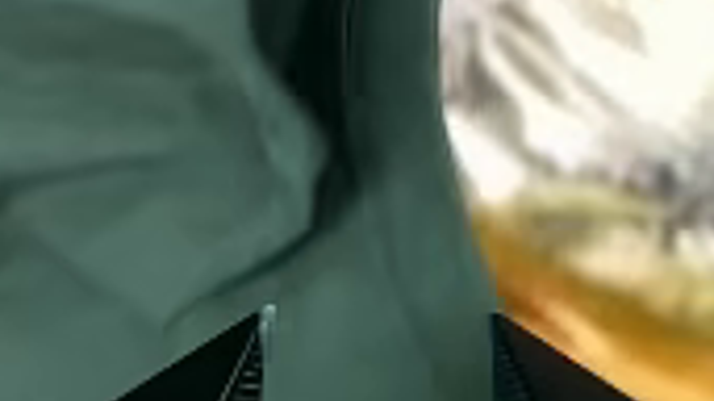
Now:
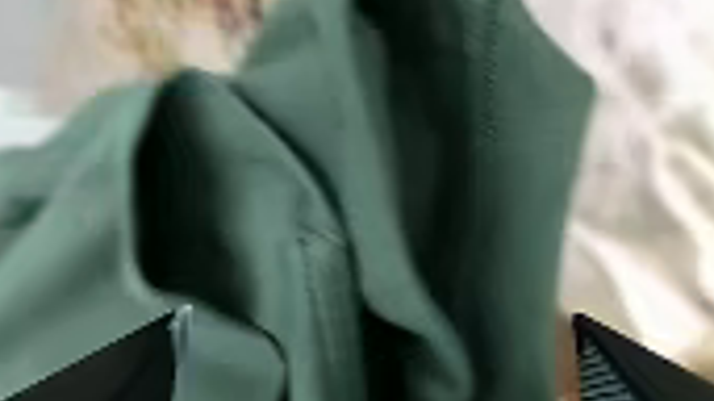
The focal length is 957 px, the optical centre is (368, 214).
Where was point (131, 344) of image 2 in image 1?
on the gripper
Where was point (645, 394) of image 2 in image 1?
on the gripper
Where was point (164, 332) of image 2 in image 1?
on the gripper
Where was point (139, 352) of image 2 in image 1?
on the gripper
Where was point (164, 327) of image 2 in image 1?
on the gripper
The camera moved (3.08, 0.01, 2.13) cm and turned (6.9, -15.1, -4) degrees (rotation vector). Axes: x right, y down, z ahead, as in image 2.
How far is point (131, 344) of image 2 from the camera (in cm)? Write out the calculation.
In image 1: it moves with the camera, so can't triangulate
Estimated depth ≈ 17.7 cm
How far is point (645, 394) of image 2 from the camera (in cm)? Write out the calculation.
In image 1: it moves with the camera, so can't triangulate
Estimated depth ≈ 16.0 cm
